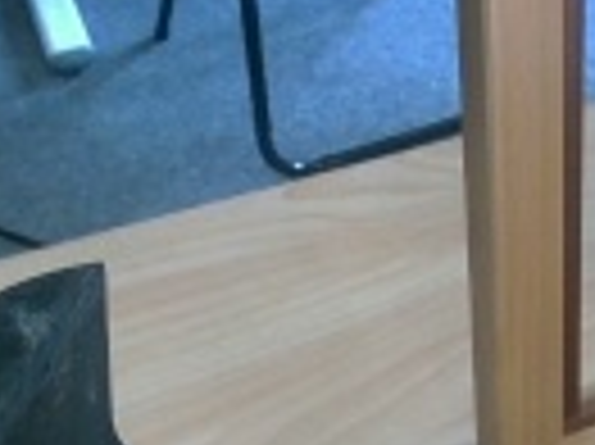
the surface at <551, 133> observed depth: 21 cm
the surface at <588, 252> camera distance: 23 cm
the surface at <152, 215> depth (from camera): 129 cm
how much farther the surface at <233, 65> is than the surface at <161, 406>: 116 cm
measured depth of the surface at <129, 43>: 156 cm
depth to the surface at <52, 2>: 157 cm
